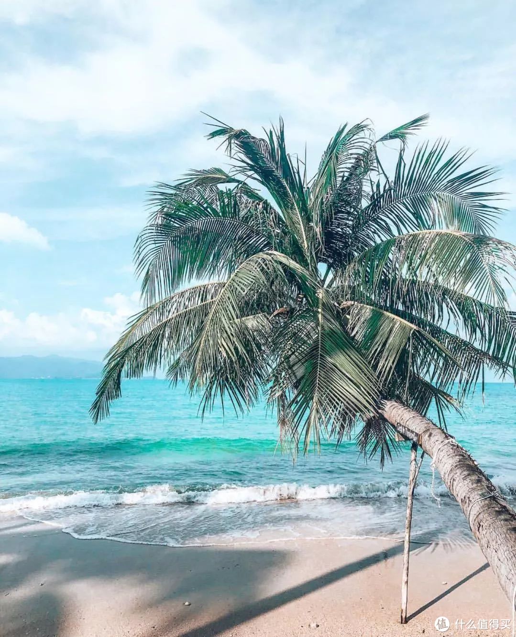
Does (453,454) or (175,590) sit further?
(175,590)

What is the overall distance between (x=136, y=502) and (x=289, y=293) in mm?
9173

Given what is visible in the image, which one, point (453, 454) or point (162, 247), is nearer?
point (453, 454)

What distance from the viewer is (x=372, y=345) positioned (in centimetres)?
493

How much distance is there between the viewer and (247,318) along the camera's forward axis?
5.66m

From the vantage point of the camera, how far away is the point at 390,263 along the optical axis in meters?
5.66

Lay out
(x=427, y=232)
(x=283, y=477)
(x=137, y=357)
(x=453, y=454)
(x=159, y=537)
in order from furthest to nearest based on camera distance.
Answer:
(x=283, y=477), (x=159, y=537), (x=137, y=357), (x=427, y=232), (x=453, y=454)

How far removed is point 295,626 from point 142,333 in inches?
165

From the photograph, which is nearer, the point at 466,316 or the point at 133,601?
the point at 466,316

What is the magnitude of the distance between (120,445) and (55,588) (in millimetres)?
17865

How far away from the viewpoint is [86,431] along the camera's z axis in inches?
1198

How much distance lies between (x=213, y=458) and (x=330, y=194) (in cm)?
1695

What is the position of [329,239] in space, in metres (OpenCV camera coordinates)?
(1.00, -1.10, 6.67)

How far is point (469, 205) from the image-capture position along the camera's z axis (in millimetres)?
5926

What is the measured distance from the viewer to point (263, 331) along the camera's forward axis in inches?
222

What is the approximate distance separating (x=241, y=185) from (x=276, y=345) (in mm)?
2729

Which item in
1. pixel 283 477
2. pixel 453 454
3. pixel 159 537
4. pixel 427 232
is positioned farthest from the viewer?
pixel 283 477

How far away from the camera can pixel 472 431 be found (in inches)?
1158

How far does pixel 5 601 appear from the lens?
6.75m

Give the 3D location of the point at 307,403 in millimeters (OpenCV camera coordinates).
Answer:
(463, 788, 4445)

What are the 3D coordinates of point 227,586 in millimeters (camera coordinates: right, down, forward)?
(-461, 4032, 7188)

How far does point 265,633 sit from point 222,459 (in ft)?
49.3

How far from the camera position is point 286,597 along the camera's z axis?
6809 mm
